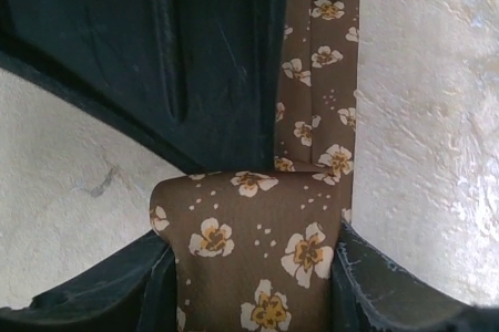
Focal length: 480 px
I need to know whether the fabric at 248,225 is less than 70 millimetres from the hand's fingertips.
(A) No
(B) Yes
B
